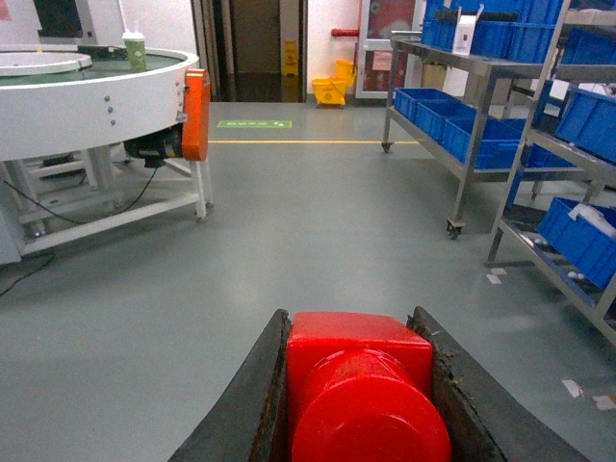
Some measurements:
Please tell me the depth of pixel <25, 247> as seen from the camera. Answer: 1.66 metres
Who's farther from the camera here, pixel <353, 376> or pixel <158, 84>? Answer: pixel <158, 84>
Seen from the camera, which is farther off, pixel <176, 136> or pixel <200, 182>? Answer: pixel <200, 182>
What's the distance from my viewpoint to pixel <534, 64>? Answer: 1.71 metres
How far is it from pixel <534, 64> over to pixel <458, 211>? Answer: 0.75 metres
